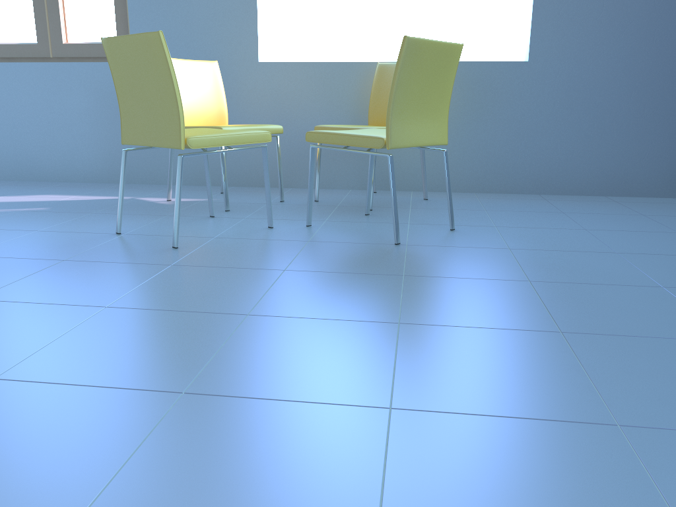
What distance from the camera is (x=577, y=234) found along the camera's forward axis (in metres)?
2.26

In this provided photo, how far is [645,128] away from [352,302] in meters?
2.44

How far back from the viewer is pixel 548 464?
31.7 inches

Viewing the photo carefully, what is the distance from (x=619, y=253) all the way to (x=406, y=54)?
979 mm

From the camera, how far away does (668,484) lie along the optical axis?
2.51 ft

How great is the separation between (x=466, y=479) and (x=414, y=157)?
270cm

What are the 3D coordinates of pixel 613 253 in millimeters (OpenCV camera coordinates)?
(930, -1, 1976)

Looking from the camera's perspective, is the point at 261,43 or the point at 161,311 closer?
the point at 161,311

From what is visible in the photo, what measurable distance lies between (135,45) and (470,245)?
1.31m

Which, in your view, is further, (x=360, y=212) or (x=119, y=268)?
(x=360, y=212)

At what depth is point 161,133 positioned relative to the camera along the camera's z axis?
1.98m

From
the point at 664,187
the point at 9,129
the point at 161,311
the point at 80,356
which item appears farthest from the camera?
the point at 9,129

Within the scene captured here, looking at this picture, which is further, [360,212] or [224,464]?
[360,212]

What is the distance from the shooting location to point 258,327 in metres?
1.29

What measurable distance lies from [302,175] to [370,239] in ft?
4.57

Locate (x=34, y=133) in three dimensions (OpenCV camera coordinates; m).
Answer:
(-1.87, -0.74, 3.60)

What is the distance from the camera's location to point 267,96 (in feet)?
11.0

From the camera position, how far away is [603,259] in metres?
1.90

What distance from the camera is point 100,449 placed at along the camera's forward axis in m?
0.83

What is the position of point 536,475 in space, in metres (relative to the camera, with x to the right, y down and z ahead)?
(0.26, 0.30, 0.78)

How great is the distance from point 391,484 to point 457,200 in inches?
95.9

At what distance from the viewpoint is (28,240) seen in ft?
6.87

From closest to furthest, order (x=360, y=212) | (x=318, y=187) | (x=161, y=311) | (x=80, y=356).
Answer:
(x=80, y=356) < (x=161, y=311) < (x=360, y=212) < (x=318, y=187)
